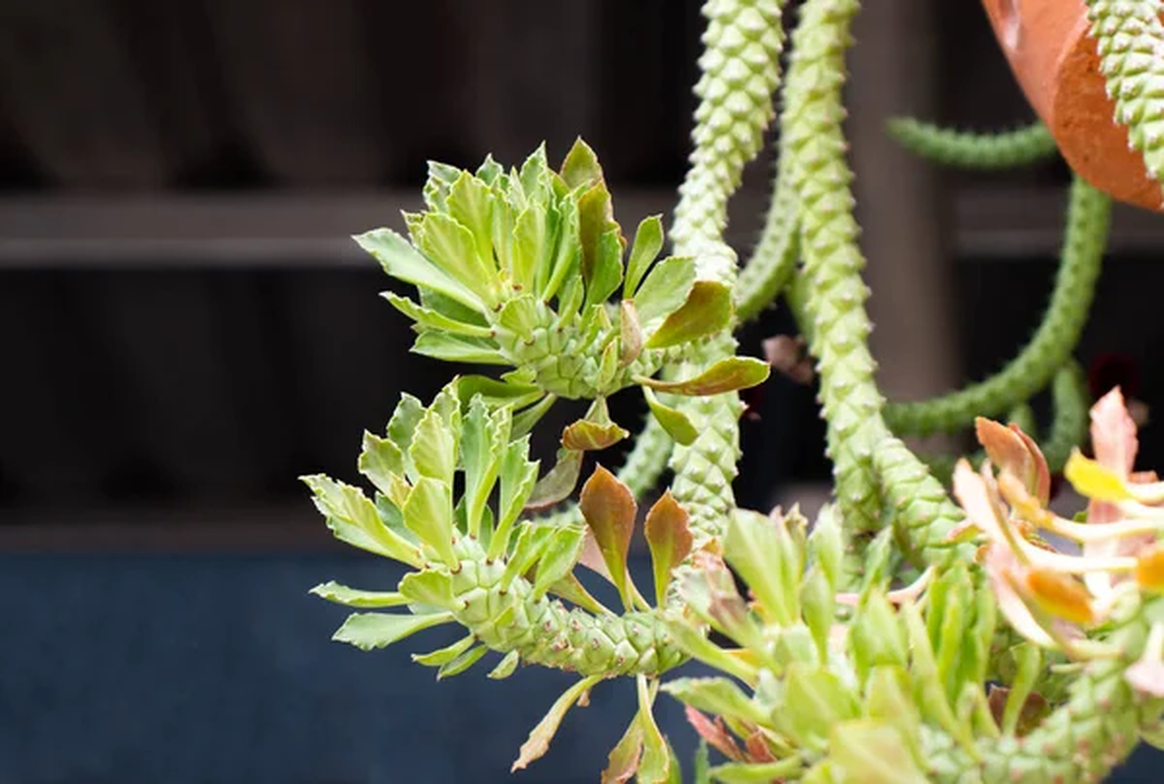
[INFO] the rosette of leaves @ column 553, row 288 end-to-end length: 4 inches
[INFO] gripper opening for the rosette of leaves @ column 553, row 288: 2 inches
